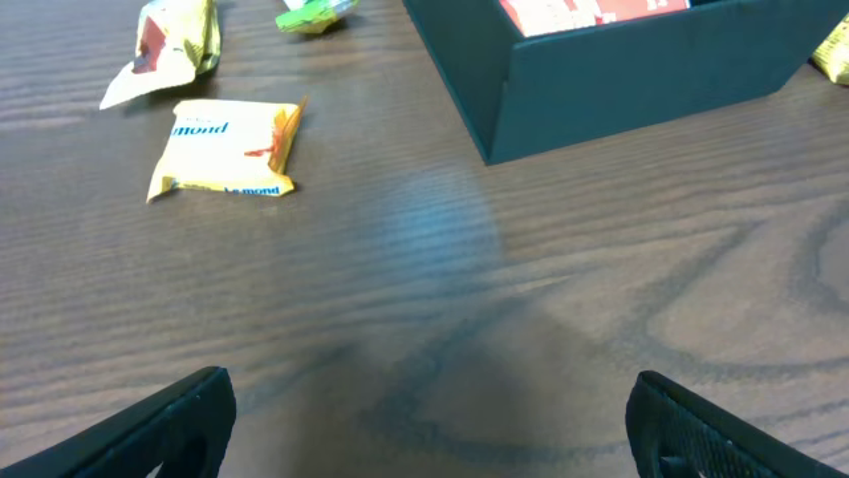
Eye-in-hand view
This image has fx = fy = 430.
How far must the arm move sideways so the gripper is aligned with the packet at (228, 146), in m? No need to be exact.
I'd say 0.10 m left.

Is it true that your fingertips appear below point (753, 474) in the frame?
No.

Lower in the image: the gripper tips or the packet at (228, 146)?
In the image, the gripper tips appear lower than the packet at (228, 146).

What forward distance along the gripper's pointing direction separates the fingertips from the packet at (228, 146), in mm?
143 mm forward.

